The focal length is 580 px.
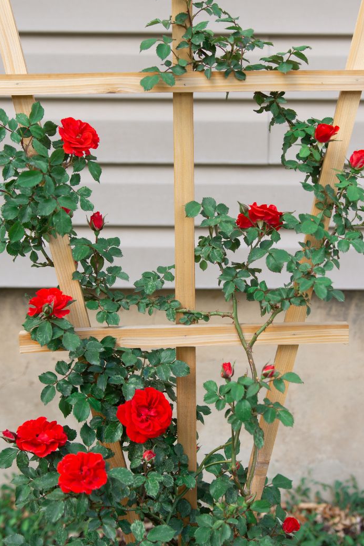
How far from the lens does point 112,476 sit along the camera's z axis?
124cm

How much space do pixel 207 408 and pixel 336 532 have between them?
117cm

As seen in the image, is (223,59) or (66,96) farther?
(66,96)

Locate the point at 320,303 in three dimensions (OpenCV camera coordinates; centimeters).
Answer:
(57, 12, 235)

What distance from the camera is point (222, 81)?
1254 millimetres

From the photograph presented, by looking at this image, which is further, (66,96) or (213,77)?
(66,96)

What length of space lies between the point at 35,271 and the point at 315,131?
4.64 feet

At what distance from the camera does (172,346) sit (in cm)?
134

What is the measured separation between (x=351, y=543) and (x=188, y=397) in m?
1.24

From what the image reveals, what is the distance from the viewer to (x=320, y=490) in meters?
2.48

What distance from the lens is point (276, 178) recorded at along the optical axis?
2264 mm

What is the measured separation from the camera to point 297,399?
95.5 inches

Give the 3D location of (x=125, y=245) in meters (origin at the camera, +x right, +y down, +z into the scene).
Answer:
(-0.22, -0.11, 2.30)

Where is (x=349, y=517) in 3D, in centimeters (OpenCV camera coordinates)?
(69, 101, 237)

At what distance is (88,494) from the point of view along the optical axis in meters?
1.21

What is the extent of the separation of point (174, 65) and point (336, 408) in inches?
67.0

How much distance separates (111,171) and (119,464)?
4.03 ft

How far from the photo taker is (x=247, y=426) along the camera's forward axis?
123 centimetres

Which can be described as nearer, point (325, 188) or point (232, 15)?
point (325, 188)

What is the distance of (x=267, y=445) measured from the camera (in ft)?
4.64

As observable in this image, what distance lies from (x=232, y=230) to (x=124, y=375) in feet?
1.38
